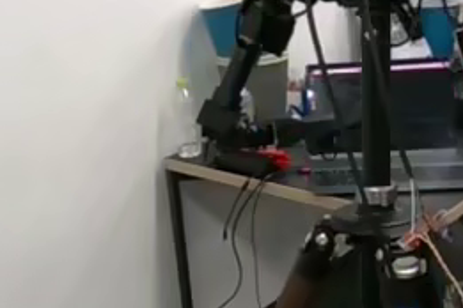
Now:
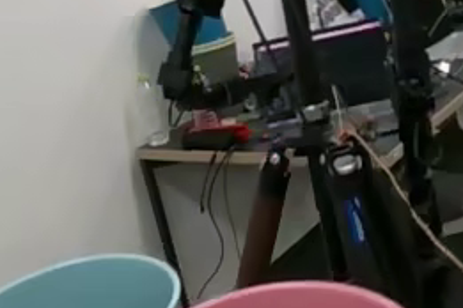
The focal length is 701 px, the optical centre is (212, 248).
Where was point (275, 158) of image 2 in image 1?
[322, 238]
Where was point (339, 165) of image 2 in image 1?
[399, 267]
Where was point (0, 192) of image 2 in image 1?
[10, 188]
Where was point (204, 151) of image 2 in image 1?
[237, 175]
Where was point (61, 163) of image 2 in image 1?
[80, 165]
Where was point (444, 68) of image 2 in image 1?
out of view
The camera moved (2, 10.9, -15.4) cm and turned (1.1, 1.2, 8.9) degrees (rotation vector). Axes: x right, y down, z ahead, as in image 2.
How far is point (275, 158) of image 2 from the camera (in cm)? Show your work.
In image 1: (322, 238)
Lens distortion: small
Corrected for the turn = (322, 238) rotated by (-1.1, -1.2, -8.9) degrees = (305, 236)
Shift in y = 236 - 158 = 78 px
Pixels from centre = 236 - 248 = -12 px
Depth = (focal length * move down - pixels from centre * move ahead) / shift = (701 * 10.9 - (-12) * (-15.4)) / 78 = (7640.9 - 184.8) / 78 = 7456.1 / 78 = 95.6 cm
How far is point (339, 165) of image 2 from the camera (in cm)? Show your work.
In image 1: (399, 267)
Lens distortion: small
Corrected for the turn = (399, 267) rotated by (-1.1, -1.2, -8.9) degrees = (385, 252)
Shift in y = 252 - 165 = 87 px
Pixels from centre = 252 - 248 = 4 px
Depth = (focal length * move down - pixels from centre * move ahead) / shift = (701 * 10.9 - 4 * (-15.4)) / 87 = (7640.9 - (-61.6)) / 87 = 7702.5 / 87 = 88.5 cm
